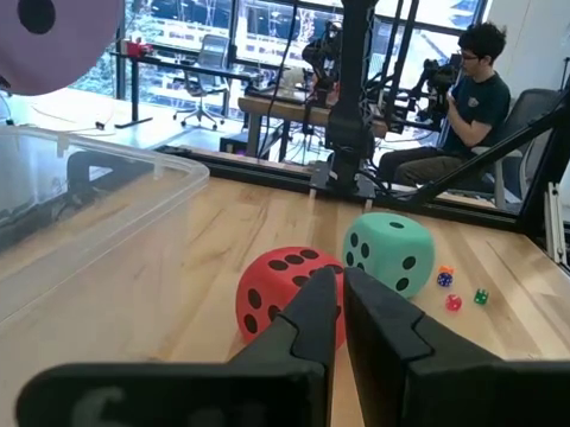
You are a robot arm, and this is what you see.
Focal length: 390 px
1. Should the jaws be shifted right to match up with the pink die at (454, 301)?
yes
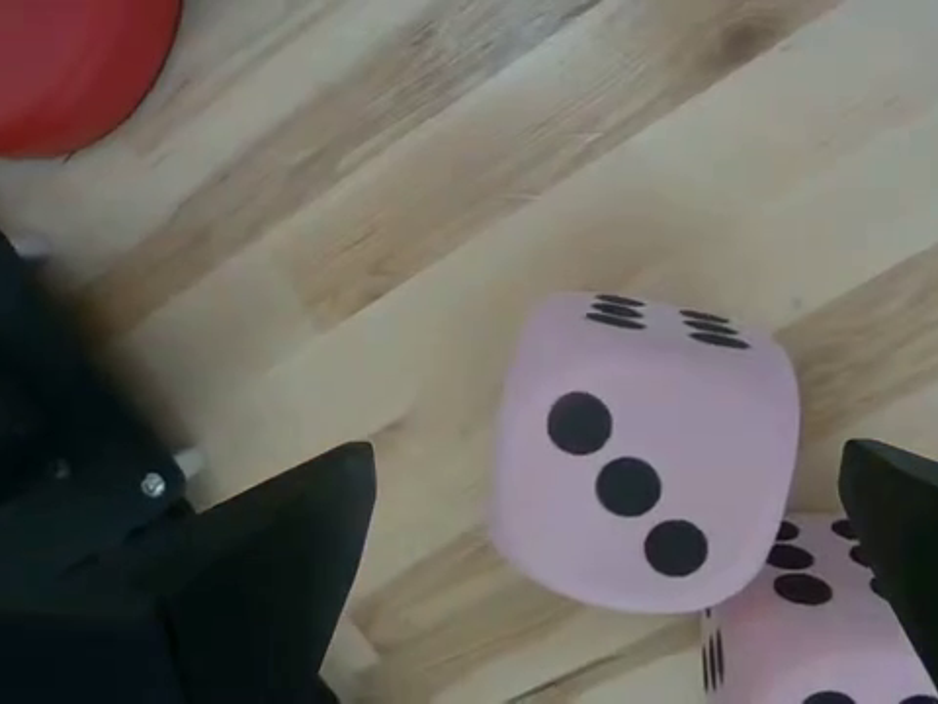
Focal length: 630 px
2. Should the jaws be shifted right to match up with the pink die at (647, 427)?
yes
